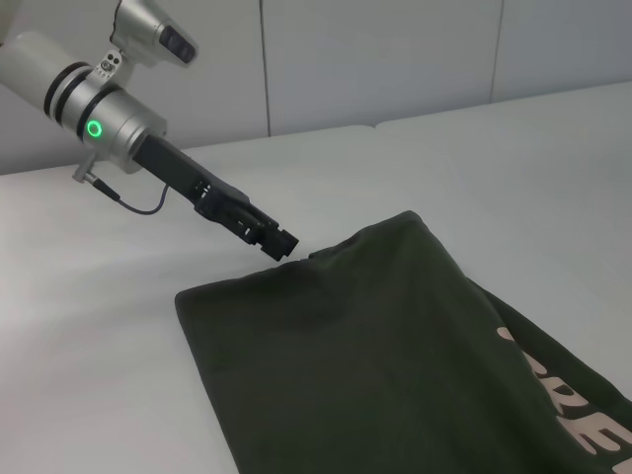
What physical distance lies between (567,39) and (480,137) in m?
0.286

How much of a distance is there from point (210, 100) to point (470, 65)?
0.420 meters

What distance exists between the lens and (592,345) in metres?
0.473

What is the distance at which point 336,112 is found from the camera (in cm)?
93.2

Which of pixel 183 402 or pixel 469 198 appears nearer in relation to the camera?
pixel 183 402

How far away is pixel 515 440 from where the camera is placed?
39.6 cm

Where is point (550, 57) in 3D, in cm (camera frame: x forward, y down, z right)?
(101.1, -30.3, 38.3)

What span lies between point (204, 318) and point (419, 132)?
511 mm

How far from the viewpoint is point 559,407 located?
0.420 metres

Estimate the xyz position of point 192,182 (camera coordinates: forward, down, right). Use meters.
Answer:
(0.503, -0.048, -0.109)

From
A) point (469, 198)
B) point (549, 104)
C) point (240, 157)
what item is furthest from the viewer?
point (549, 104)

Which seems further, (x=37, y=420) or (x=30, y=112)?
(x=30, y=112)

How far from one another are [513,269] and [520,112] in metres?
0.483

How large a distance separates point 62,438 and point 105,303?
15.4 centimetres

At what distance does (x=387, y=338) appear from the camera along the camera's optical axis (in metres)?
0.485

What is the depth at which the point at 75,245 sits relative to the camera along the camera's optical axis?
62.8 cm

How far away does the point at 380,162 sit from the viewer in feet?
2.642

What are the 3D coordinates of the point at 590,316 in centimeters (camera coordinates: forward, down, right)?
(50.5, 6.5, 22.4)

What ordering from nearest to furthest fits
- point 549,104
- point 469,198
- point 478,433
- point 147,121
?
point 478,433 < point 147,121 < point 469,198 < point 549,104

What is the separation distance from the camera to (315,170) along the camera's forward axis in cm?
78.6

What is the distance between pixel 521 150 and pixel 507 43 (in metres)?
0.241

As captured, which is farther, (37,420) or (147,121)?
(147,121)

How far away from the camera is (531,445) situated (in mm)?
390
